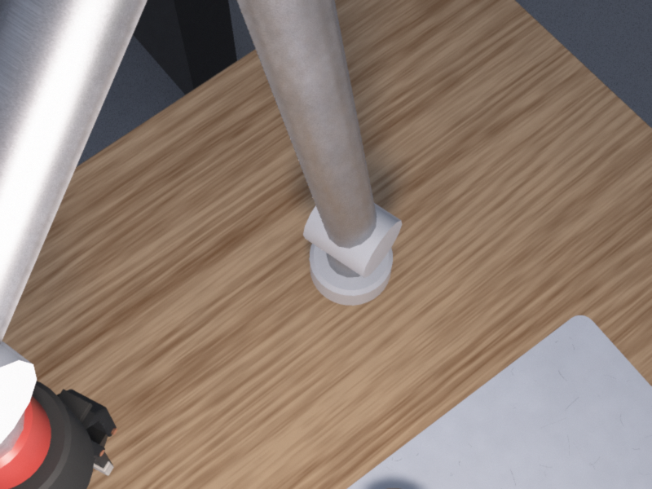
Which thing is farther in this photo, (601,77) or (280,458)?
(601,77)

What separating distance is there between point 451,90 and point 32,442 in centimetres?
70.3

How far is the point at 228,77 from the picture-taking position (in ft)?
3.538

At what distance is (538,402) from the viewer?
93.5 centimetres

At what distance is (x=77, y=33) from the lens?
332 mm

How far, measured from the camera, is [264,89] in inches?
42.22

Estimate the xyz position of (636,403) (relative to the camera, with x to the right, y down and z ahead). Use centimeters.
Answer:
(29.0, 14.9, 93.5)

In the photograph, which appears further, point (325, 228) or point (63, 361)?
point (63, 361)

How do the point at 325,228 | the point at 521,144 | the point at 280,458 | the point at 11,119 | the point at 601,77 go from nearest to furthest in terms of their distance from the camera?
the point at 11,119, the point at 325,228, the point at 280,458, the point at 521,144, the point at 601,77

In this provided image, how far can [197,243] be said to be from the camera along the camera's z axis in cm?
100.1

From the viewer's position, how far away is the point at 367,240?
34.21 inches

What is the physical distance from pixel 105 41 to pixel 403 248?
681 mm

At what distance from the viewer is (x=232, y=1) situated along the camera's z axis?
2.250m

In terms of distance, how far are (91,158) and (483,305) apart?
16.88 inches

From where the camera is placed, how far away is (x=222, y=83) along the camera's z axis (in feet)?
3.528

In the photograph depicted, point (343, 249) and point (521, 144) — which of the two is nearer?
point (343, 249)

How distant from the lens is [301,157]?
2.206 feet

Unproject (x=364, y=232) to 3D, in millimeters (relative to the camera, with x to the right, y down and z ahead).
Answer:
(33, -10, 847)

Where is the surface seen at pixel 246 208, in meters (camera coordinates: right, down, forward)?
(-0.081, -0.037, 1.016)

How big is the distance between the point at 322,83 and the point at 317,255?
0.419m

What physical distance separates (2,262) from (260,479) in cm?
58.2

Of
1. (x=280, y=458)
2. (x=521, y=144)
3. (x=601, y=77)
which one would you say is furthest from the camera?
(x=601, y=77)

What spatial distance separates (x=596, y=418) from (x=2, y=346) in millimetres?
664
